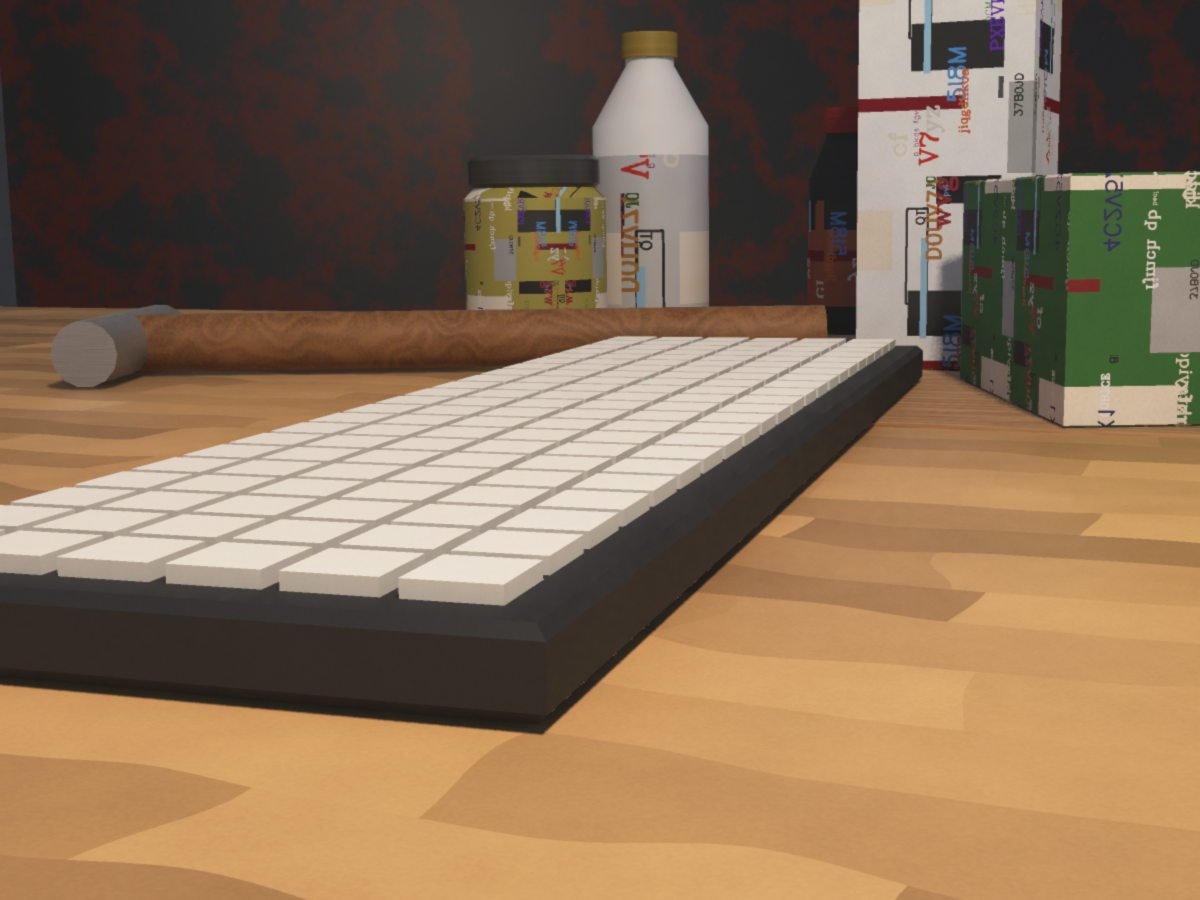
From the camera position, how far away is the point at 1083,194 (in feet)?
1.556

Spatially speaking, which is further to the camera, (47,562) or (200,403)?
(200,403)

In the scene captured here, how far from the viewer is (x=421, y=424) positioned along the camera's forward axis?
38.8 cm

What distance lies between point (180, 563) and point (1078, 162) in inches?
126.53

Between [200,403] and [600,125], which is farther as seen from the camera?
[600,125]

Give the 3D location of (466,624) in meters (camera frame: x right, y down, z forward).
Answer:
(-0.018, 0.023, 0.214)

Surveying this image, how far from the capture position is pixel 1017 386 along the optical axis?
1.761ft

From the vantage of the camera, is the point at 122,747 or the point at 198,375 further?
the point at 198,375

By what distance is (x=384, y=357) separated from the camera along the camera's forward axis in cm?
68.4

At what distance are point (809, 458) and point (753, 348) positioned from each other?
194mm

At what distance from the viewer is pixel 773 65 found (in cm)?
312.7

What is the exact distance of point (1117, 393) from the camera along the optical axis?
1.586 ft

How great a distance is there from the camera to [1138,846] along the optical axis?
173 mm

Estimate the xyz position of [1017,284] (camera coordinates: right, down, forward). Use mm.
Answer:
(140, -56, 535)

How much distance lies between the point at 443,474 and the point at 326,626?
96 mm

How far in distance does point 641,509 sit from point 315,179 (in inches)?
113.50

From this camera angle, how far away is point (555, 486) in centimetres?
29.8
